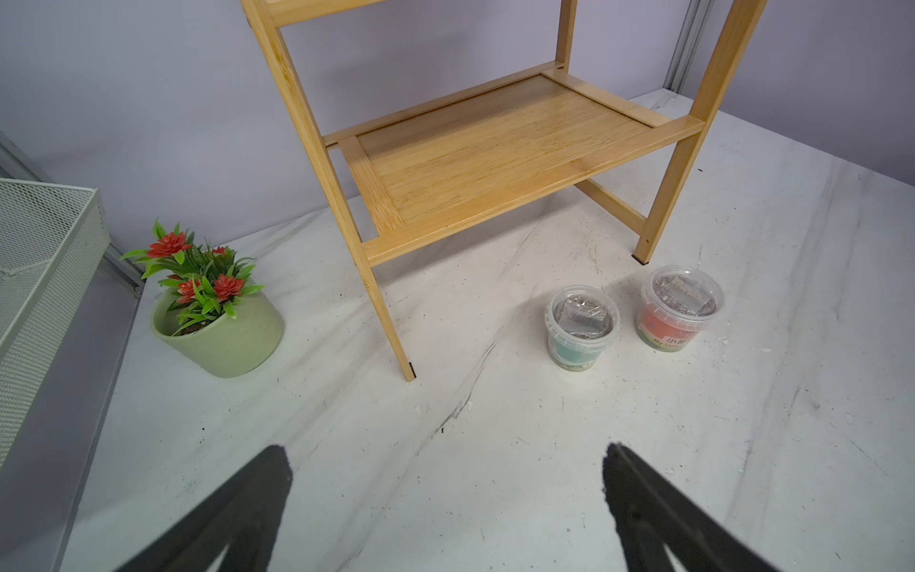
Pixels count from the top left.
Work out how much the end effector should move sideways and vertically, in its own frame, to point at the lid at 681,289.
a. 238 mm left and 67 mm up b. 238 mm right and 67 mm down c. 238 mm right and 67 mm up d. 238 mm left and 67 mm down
b. 238 mm right and 67 mm down

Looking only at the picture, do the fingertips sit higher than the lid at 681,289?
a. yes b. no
b. no

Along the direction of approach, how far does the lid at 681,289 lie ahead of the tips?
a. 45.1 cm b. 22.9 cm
b. 22.9 cm

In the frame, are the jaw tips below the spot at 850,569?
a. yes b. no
b. no

